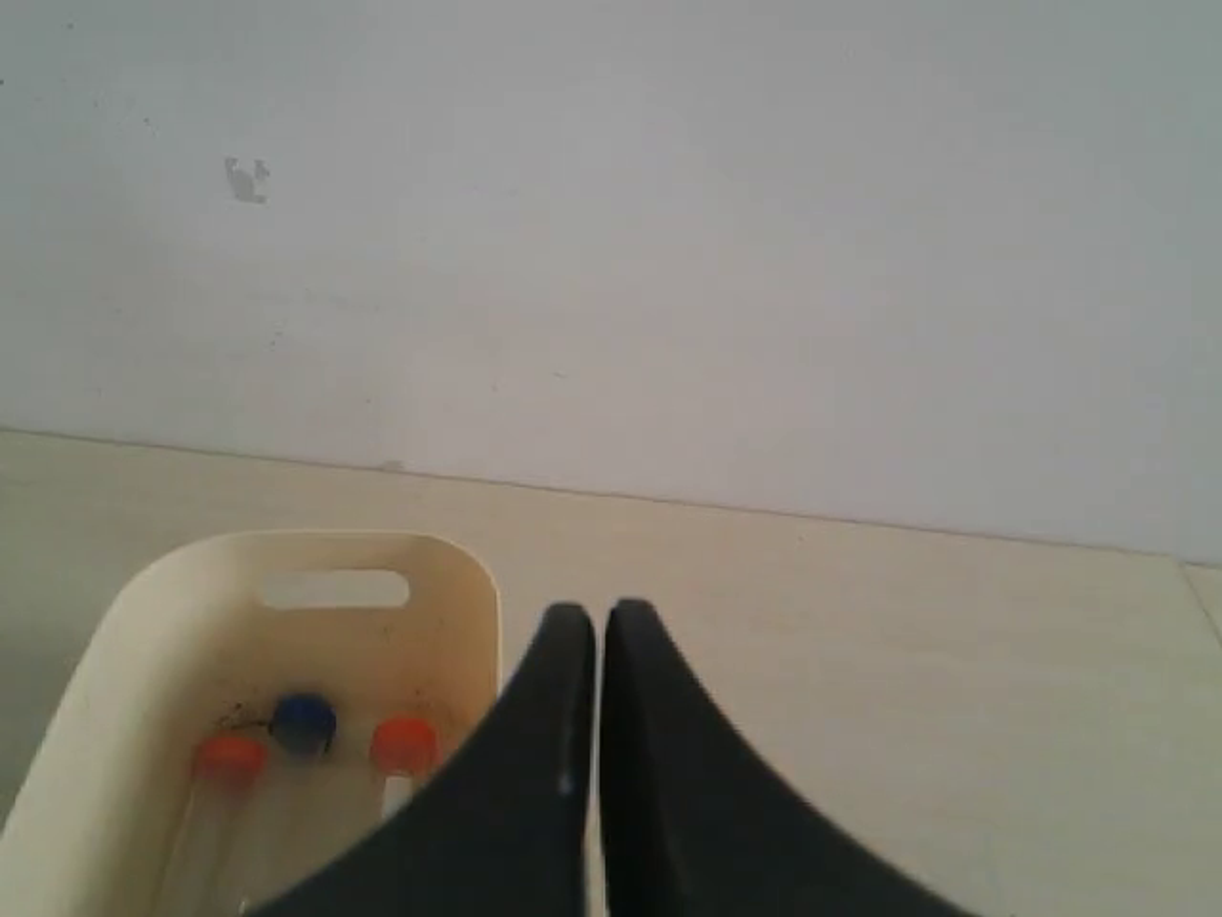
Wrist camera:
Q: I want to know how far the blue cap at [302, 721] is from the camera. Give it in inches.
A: 20.3 in
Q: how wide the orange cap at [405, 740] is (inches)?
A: 1.4 in
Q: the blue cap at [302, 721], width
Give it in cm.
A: 3.5 cm
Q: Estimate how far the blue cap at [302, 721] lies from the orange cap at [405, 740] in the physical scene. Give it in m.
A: 0.057 m
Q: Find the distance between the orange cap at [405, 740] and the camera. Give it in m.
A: 0.518 m
